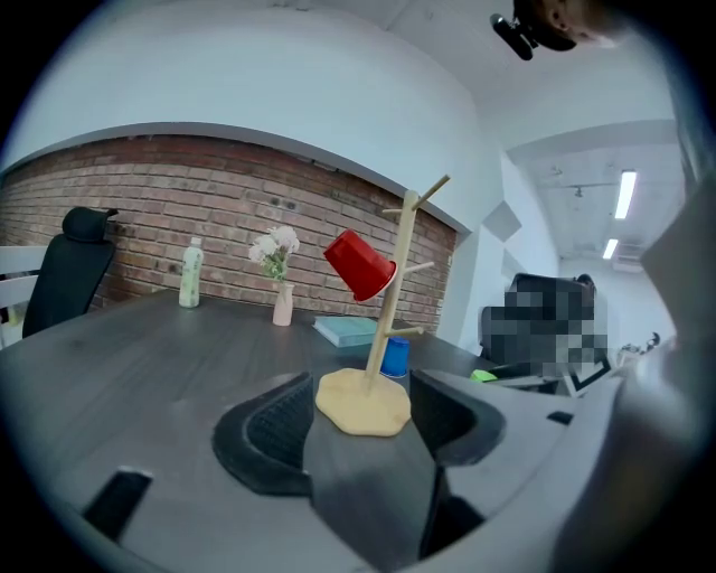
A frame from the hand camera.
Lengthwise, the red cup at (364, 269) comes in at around 80 millimetres.
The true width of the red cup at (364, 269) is 51 millimetres.
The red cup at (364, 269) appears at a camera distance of 193 millimetres.
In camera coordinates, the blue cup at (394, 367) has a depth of 342 millimetres.
